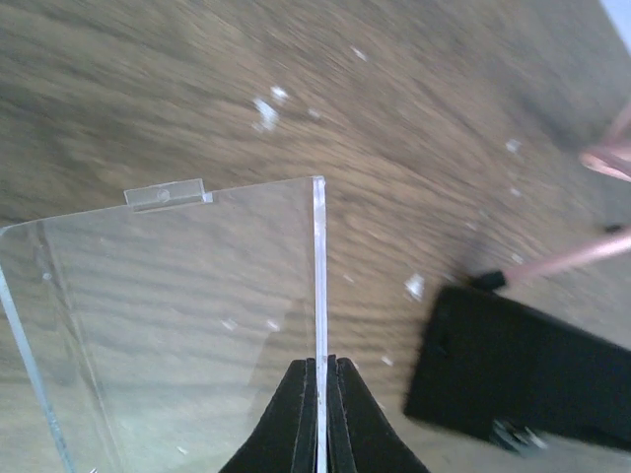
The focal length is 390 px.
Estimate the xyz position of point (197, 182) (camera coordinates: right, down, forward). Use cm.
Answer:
(-6.0, -2.8, 18.9)

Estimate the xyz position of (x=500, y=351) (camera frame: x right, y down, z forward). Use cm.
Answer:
(12.0, 7.4, 25.5)

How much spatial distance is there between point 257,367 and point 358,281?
0.279ft

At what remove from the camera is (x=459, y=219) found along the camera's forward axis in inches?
12.79

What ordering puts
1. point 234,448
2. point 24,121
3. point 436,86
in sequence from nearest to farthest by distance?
point 24,121
point 234,448
point 436,86

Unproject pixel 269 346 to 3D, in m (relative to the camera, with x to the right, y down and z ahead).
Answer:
(-0.028, 0.059, 0.214)

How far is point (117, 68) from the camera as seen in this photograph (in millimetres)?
167

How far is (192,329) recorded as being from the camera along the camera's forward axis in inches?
7.39

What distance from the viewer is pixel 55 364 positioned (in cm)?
15.4

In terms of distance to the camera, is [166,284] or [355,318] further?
[355,318]

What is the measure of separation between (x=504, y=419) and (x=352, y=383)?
21.1 centimetres

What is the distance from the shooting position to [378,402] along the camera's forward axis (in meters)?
0.267

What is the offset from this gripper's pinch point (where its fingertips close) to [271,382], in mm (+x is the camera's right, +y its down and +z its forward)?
(-27, 45, 120)

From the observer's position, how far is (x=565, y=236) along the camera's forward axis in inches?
18.06

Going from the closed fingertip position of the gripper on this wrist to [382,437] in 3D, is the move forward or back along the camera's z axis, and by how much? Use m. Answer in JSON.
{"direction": "back", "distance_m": 0.038}

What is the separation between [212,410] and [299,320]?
6.6cm

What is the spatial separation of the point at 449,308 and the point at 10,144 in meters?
0.275

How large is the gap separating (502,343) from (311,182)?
0.165m

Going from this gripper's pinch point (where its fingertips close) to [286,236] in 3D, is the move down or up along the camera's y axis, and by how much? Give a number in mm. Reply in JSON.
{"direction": "up", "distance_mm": 36}

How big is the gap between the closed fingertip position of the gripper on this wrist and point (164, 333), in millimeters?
112

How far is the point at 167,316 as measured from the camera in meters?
0.180

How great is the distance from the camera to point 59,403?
0.509 ft

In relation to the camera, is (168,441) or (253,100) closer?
(168,441)

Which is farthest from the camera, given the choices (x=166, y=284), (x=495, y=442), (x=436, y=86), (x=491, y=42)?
(x=491, y=42)

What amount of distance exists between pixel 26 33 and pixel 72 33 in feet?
0.052

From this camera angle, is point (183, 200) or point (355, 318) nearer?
point (183, 200)

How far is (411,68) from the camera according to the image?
0.286 metres
